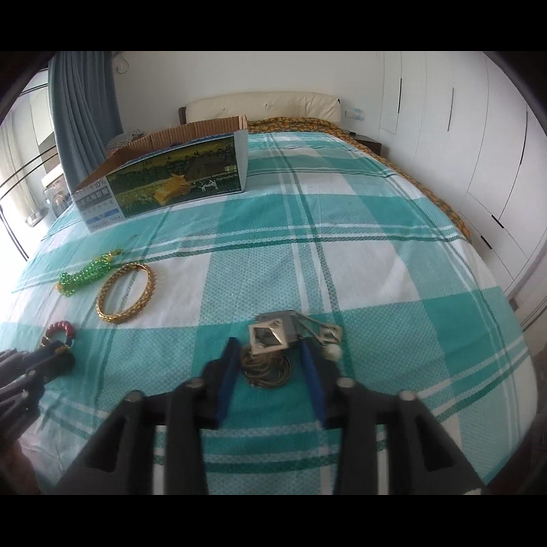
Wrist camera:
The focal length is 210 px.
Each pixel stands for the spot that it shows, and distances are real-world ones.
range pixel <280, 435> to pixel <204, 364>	2.5 inches.
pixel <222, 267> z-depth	6.8 inches.
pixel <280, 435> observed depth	3.7 inches.
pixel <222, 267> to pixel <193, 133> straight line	13.7 inches.
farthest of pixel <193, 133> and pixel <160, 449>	Pixel <193, 133>.
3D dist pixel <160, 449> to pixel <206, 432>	1.4 inches.
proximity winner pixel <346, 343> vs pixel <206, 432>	Pixel <206, 432>.
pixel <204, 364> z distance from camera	4.8 inches.
